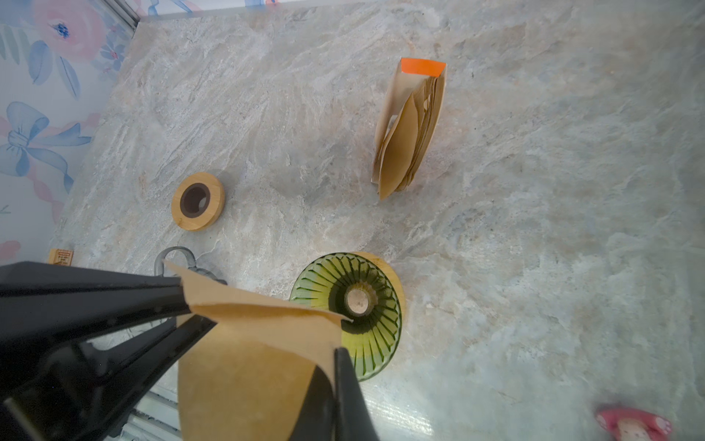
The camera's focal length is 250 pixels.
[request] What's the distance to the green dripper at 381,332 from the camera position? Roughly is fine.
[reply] Around 22cm.
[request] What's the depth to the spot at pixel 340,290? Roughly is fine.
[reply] Around 27cm.
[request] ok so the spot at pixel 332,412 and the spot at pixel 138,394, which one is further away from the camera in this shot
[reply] The spot at pixel 138,394.
